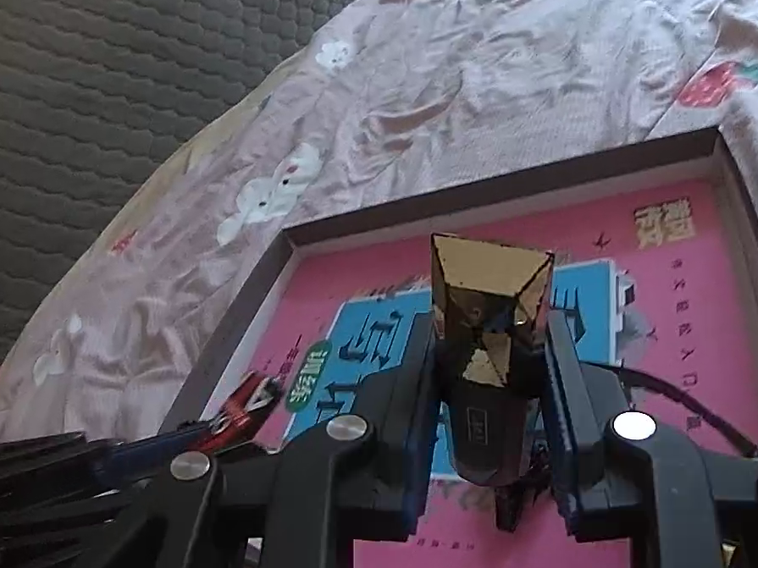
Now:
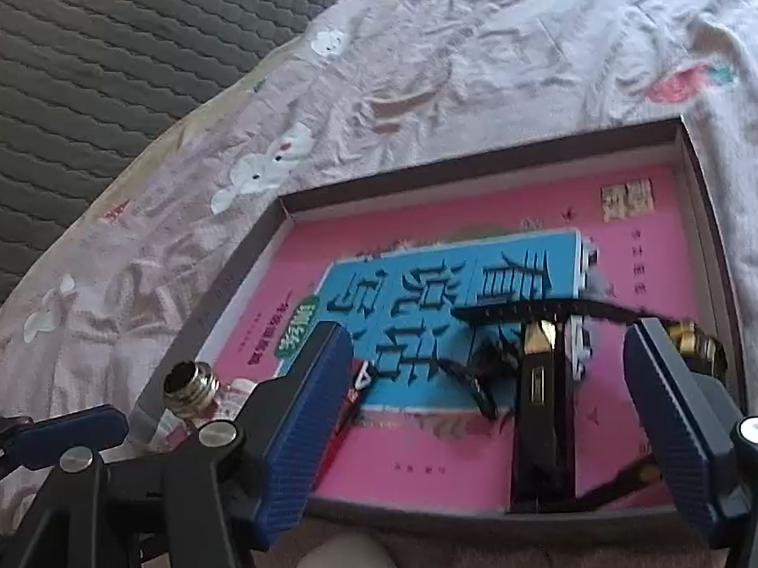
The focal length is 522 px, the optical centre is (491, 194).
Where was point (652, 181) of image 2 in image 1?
[691, 200]
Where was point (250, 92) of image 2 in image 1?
[256, 110]
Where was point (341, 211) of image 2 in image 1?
[351, 242]
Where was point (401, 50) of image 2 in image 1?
[409, 59]
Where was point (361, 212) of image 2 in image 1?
[372, 243]
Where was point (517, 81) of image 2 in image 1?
[533, 88]
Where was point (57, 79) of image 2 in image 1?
[57, 108]
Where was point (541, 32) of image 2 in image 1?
[555, 33]
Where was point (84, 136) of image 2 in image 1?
[88, 165]
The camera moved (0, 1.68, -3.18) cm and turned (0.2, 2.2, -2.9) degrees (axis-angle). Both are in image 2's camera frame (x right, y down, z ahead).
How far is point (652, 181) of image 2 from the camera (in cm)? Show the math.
Same point in image 1: (691, 200)
Lens distortion: too large to triangulate
Estimated depth ~ 29.5 cm
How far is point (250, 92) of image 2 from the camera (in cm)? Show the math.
Same point in image 1: (256, 110)
Lens distortion: too large to triangulate
Estimated depth ~ 73.7 cm
